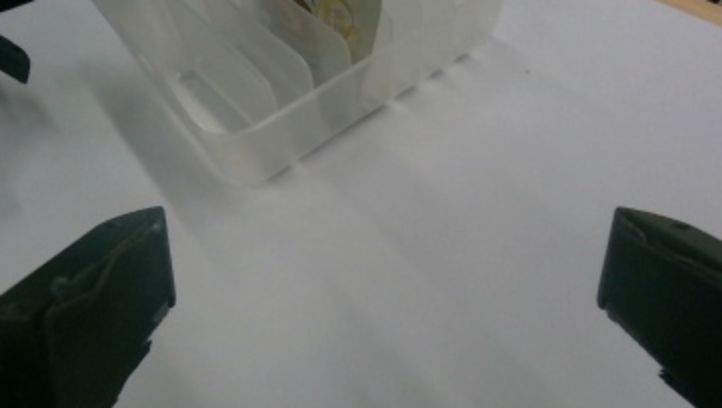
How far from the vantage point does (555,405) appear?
0.585 ft

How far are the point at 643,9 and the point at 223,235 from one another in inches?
13.24

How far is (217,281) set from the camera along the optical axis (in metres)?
0.21

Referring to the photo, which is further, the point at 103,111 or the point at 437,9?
the point at 103,111

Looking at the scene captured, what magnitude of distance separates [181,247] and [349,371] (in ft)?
0.36

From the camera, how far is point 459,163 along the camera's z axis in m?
0.25

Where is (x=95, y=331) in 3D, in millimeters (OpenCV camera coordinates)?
(-39, 18, 62)

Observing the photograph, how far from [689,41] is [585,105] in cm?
10.4

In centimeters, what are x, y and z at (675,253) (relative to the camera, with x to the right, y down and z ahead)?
(5.1, 0.8, 7.2)

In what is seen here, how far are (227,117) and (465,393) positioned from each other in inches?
8.24

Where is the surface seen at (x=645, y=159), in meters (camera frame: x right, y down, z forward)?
(0.158, -0.025, 0.244)

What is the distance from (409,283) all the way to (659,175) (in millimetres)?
150

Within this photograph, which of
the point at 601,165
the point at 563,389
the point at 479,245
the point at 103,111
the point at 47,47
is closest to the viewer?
the point at 563,389

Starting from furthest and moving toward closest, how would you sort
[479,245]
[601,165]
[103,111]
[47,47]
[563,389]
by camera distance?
[47,47]
[103,111]
[601,165]
[479,245]
[563,389]

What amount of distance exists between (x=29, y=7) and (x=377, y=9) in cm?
35.4

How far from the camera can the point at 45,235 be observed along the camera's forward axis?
23.6 cm

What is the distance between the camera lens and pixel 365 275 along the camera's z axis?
213mm

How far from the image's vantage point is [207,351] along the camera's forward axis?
196mm

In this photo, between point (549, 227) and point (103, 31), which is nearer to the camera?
point (549, 227)

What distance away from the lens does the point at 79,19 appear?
355mm

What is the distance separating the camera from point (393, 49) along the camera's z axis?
232 mm

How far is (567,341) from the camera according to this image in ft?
0.63

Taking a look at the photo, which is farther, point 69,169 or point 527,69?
point 527,69
